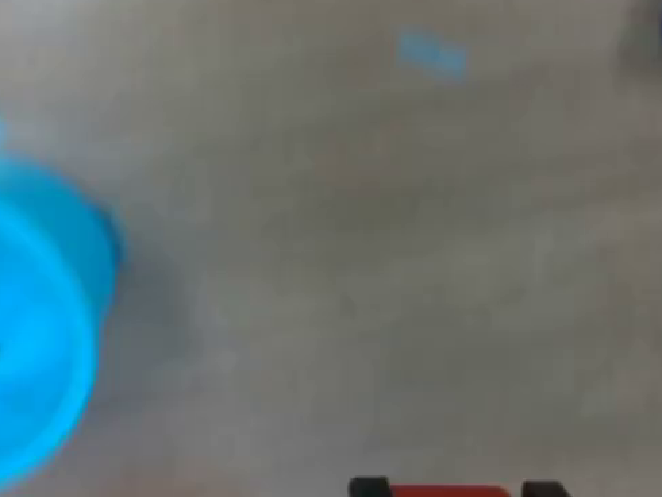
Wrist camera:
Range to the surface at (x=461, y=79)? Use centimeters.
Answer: 27.6cm.
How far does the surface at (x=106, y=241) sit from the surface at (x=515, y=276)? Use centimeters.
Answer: 14.4cm.
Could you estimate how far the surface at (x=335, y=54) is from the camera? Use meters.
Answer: 0.271m.
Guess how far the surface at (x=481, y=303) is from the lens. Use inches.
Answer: 11.9in.
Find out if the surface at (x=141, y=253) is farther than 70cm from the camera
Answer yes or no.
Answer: No.
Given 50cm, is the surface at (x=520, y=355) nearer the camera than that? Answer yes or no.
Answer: Yes.
